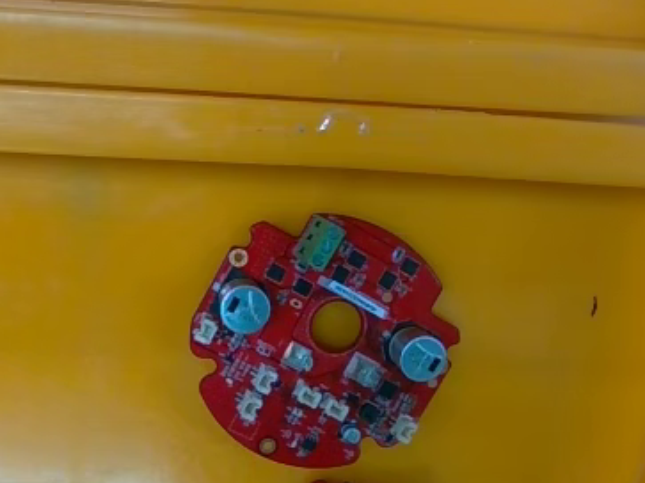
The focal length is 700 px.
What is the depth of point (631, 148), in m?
0.17
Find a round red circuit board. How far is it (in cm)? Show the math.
Pixel: (270, 382)
Edge pixels: (261, 452), (382, 229)
Size in pixels = √((382 − 261)² + (452 − 229)²) = 254 px
Physical size ≈ 9.0 cm
Distance = focal length × physical size ÷ size in pixels = 700 × 9.0 ÷ 254 = 24.8 cm
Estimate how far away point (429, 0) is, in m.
0.21
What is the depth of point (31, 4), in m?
0.20
